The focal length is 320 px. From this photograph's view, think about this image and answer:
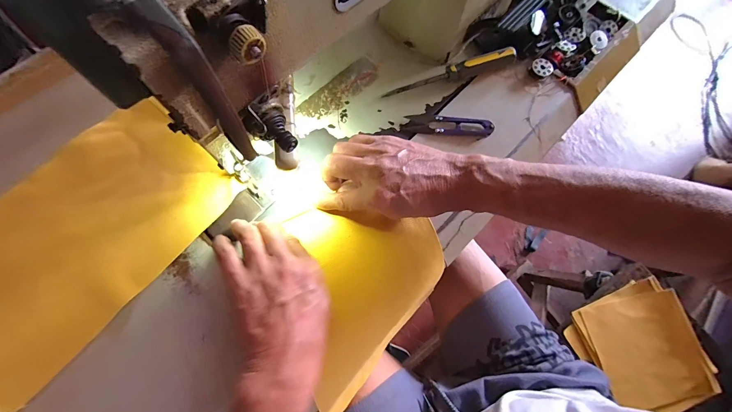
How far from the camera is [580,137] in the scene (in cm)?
124.5

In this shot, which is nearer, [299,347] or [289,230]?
[299,347]

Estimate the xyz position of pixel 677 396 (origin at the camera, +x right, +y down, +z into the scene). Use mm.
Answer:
(553, 338, 566)

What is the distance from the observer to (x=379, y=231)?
1.076 feet

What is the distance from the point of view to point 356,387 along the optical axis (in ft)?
1.301

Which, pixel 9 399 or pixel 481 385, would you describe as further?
pixel 481 385

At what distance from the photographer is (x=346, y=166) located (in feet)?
0.941

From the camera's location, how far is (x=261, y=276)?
9.67 inches

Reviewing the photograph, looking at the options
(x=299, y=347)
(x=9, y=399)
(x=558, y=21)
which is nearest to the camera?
(x=299, y=347)

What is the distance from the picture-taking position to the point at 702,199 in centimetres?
24.1

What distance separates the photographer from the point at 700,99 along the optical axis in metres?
1.314

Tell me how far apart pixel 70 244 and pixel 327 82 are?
12.40 inches

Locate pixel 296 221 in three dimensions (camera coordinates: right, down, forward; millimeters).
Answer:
(-71, 16, 325)

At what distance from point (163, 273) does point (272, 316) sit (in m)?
0.149

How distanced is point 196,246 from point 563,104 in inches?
17.84

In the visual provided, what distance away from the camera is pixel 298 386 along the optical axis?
0.229 m

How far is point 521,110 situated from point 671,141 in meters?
1.372

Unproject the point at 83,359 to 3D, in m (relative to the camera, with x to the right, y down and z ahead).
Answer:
(-0.252, 0.137, 0.284)

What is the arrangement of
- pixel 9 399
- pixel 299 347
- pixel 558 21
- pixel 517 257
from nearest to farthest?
pixel 299 347
pixel 9 399
pixel 558 21
pixel 517 257

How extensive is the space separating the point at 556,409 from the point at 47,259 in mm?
556

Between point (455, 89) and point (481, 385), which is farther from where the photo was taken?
point (481, 385)

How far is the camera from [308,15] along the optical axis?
0.178m

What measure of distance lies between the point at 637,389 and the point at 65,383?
0.805 metres
